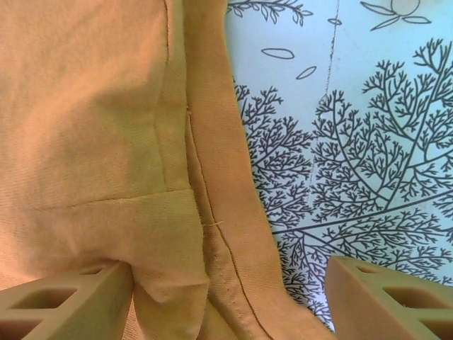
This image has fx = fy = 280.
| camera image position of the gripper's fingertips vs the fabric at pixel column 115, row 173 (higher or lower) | lower |
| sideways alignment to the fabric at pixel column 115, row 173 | 31 mm left |
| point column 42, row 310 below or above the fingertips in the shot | below |
